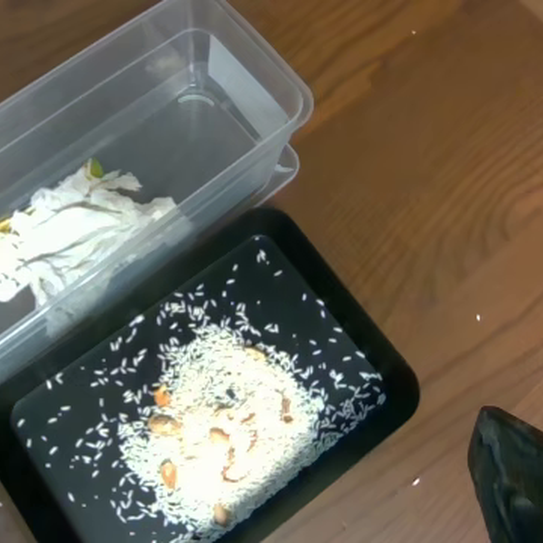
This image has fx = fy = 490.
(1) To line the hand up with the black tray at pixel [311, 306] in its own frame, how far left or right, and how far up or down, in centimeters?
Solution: Right by 7.1 cm, then down by 12.1 cm
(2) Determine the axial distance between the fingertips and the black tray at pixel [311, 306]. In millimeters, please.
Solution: 278 mm
